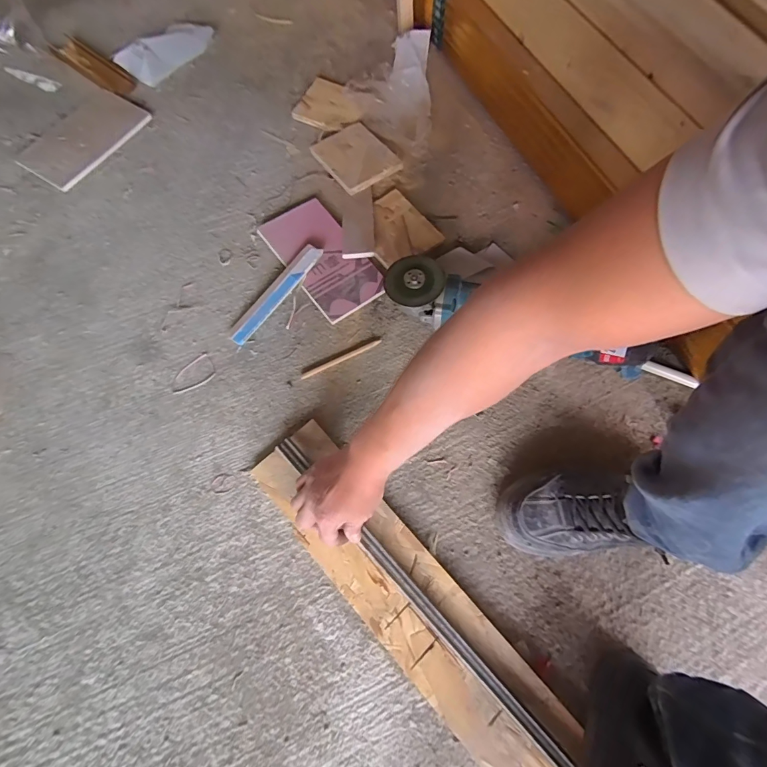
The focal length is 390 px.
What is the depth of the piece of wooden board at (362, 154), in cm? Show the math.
Edges: (340, 129), (387, 179)
True size: about 12.3 cm
Apparent size = sqrt((387 - 340)^2 + (179 - 129)^2) = 69 px
Distance from the camera = focal length * true size / apparent size = 390 * 12.3 / 69 = 69.5 cm
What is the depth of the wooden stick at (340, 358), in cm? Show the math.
Edges: (300, 377), (382, 338)
True size: about 13.7 cm
Apparent size = sqrt((382 - 300)^2 + (377 - 338)^2) = 91 px
Distance from the camera = focal length * true size / apparent size = 390 * 13.7 / 91 = 58.7 cm
